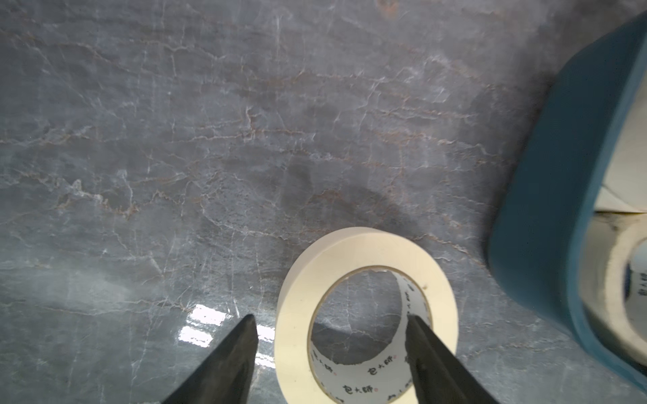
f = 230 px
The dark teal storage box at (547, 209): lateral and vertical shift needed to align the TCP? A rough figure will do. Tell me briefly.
142 millimetres right and 16 millimetres up, roughly.

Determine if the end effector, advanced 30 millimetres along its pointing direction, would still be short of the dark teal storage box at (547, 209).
yes

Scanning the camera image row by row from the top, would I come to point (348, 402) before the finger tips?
No.

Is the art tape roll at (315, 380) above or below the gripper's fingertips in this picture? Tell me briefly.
The art tape roll at (315, 380) appears below the gripper's fingertips in the picture.

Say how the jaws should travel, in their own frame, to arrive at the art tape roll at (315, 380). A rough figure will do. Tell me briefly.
Approximately 8 millimetres left, 59 millimetres down and 10 millimetres forward.

